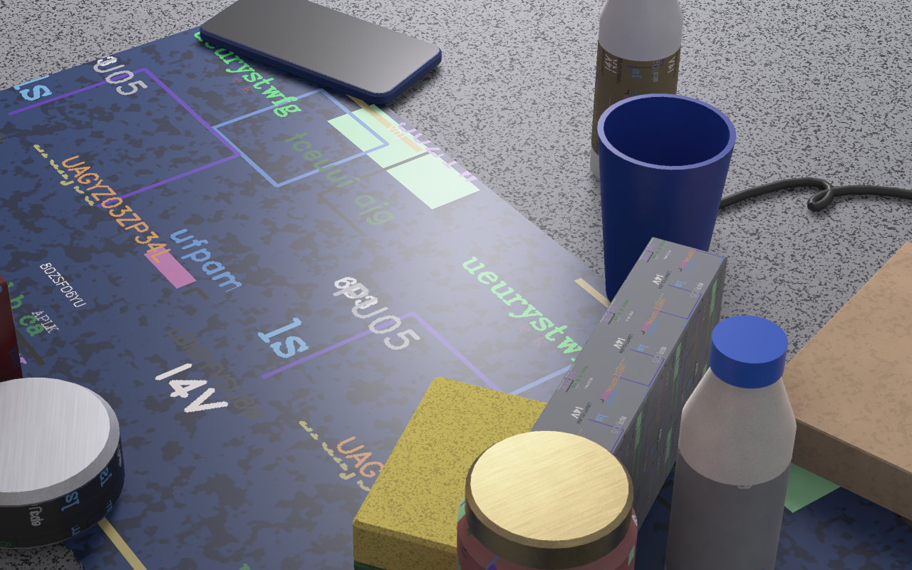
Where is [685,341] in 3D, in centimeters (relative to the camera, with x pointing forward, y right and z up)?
(87.4, 10.2, -2.5)

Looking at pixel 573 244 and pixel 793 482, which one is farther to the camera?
pixel 573 244

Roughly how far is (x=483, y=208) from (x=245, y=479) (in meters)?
0.247

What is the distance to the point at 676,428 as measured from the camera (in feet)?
2.973

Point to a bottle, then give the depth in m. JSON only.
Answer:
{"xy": [734, 454], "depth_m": 0.782}

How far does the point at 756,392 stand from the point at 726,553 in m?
0.081

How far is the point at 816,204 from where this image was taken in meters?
1.089

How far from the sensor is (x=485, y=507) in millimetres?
722

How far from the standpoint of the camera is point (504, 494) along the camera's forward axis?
28.65 inches

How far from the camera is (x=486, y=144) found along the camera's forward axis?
3.747 feet

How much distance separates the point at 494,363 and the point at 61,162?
299mm

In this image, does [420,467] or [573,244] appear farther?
[573,244]

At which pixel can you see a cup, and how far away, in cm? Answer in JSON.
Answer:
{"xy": [659, 189], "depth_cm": 94.8}

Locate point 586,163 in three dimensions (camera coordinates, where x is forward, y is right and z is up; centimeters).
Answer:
(112.8, 7.5, 7.0)

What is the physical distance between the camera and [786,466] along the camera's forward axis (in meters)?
0.798

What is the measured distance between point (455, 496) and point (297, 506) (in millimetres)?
82

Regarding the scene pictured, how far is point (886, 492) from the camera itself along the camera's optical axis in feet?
2.941

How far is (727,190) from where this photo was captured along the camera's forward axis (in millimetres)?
1108

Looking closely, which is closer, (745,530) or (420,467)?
(745,530)
